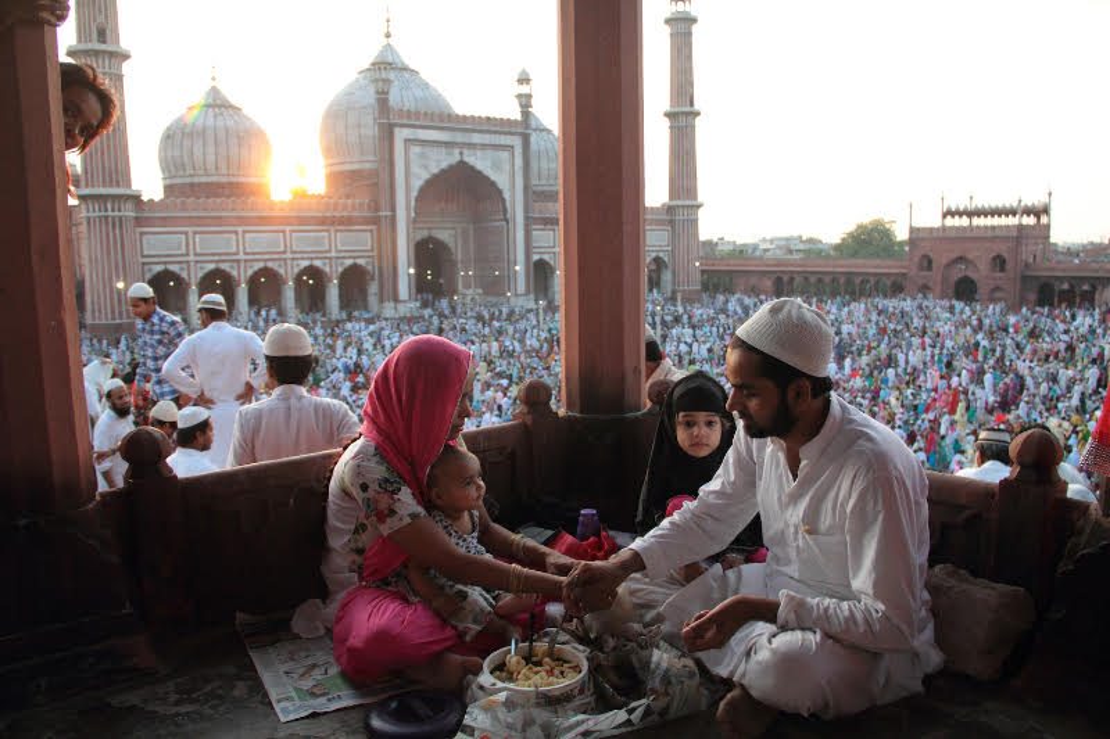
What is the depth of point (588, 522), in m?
2.479
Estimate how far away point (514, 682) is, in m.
1.682
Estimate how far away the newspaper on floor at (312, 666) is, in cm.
192.6
